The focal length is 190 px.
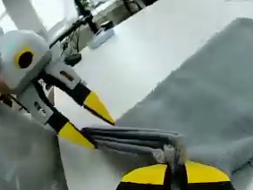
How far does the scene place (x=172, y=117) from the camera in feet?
0.73

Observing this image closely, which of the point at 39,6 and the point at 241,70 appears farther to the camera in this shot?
the point at 39,6

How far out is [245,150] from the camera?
0.443 feet

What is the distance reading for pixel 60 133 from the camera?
228 millimetres

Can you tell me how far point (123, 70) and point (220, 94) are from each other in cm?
25.7

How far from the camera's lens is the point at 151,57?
1.318 feet

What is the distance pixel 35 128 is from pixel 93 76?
21.3 cm

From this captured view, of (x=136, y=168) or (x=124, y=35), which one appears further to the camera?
(x=124, y=35)

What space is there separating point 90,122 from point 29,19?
4560mm

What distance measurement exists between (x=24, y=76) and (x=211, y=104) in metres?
0.23

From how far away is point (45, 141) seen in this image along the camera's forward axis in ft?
1.14

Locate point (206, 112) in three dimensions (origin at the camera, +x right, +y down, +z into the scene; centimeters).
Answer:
(8.7, 2.1, 19.6)

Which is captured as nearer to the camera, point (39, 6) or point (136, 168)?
point (136, 168)

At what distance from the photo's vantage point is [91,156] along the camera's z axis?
26.9 cm

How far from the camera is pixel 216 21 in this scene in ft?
1.23

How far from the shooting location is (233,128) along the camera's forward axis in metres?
0.16

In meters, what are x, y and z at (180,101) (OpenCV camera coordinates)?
(0.067, 0.008, 0.231)
